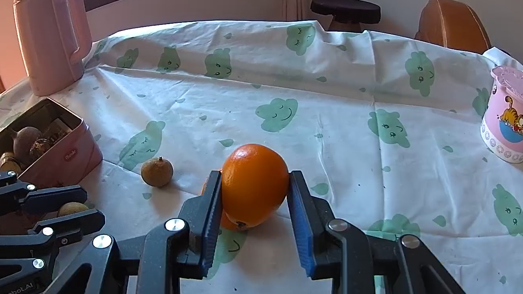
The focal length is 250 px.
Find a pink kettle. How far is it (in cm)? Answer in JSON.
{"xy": [49, 34], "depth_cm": 32.6}
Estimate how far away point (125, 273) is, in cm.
6.2
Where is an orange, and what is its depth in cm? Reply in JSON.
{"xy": [254, 184], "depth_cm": 10.4}
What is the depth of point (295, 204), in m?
0.10
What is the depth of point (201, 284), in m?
0.12
